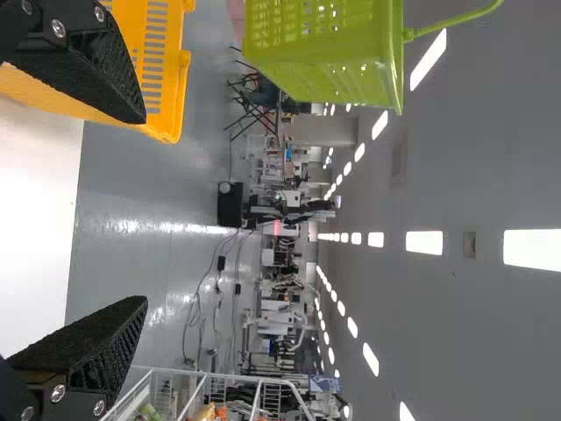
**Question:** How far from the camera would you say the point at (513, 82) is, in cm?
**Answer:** 276.8 cm

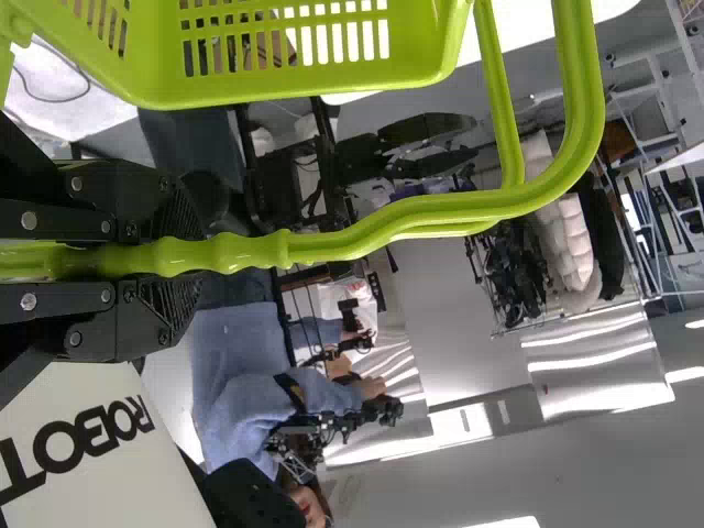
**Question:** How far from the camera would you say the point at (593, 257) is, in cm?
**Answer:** 303.3 cm

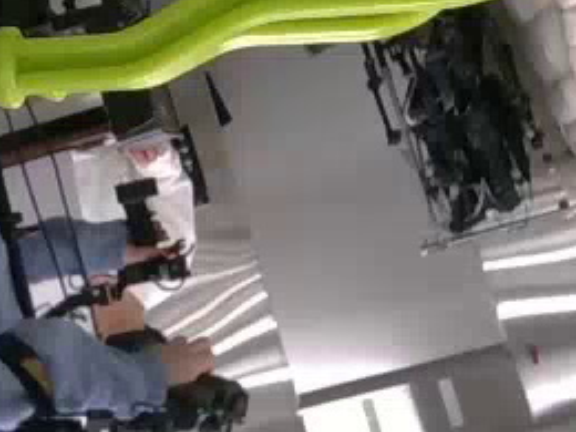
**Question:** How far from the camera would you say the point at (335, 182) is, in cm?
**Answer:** 475.3 cm

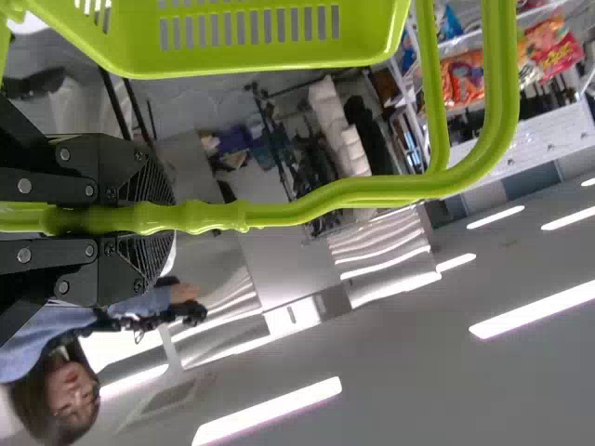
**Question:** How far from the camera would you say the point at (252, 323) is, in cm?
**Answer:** 396.3 cm

